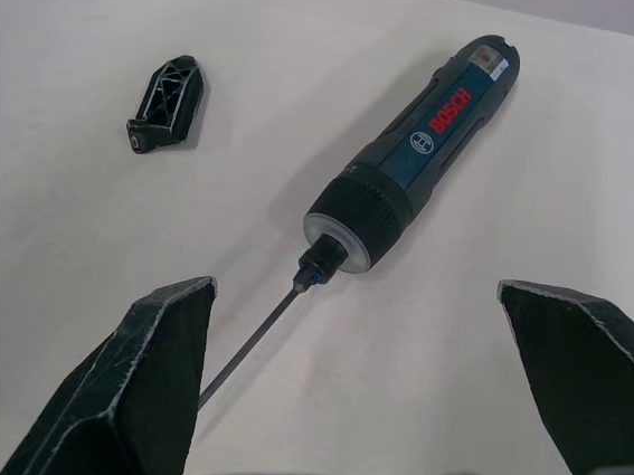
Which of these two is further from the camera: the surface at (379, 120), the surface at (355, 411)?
The surface at (379, 120).

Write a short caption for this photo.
A Bosch cordless screwdriver with a long bit lies on a white surface beside a small dark part.

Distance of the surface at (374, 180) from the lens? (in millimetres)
Roughly 180 millimeters.

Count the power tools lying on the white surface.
One

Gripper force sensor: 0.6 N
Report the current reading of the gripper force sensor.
0.6 N

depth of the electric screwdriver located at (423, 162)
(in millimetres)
Roughly 191 millimeters.

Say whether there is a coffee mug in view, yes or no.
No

